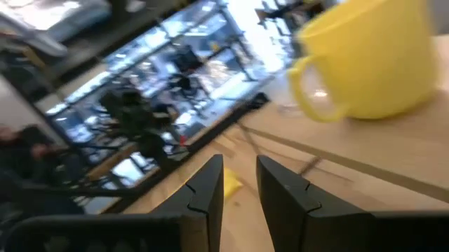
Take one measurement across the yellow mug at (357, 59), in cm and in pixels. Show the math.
Real size: about 9.6 cm
Edges: (295, 63), (434, 55)
Size in the image = sqrt((434 - 295)^2 + (63 - 55)^2) = 139 px
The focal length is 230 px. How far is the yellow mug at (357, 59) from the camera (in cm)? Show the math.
Distance from the camera = focal length * real size / size in the image = 230 * 9.6 / 139 = 15.9 cm
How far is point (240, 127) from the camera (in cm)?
77.4
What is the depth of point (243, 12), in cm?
452.6
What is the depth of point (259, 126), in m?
0.321
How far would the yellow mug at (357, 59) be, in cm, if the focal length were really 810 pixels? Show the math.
Distance from the camera = focal length * real size / size in the image = 810 * 9.6 / 139 = 55.9 cm
